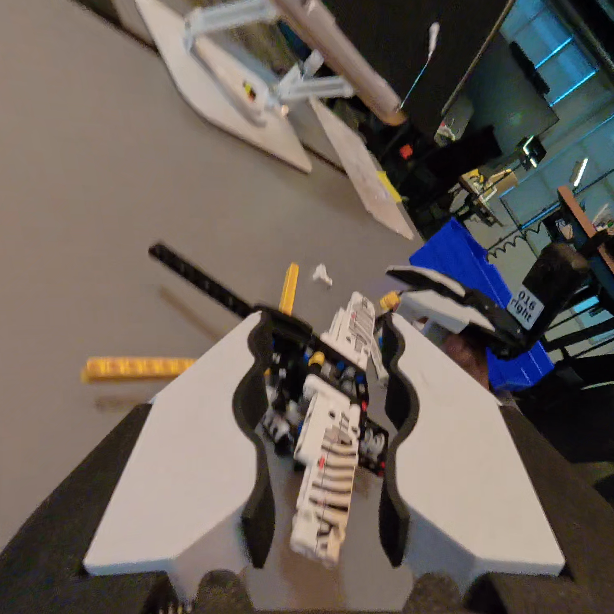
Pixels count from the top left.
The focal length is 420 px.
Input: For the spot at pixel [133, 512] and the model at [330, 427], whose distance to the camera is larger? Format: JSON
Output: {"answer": "model at [330, 427]"}
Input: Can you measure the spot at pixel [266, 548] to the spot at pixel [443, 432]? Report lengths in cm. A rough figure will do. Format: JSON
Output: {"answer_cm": 4}
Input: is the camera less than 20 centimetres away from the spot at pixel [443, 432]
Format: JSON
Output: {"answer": true}
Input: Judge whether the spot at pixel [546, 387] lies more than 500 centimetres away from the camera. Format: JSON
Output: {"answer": false}
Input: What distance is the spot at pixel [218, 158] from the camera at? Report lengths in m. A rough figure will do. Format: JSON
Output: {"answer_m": 0.44}
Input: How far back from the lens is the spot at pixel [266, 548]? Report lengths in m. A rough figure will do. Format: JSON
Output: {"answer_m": 0.08}
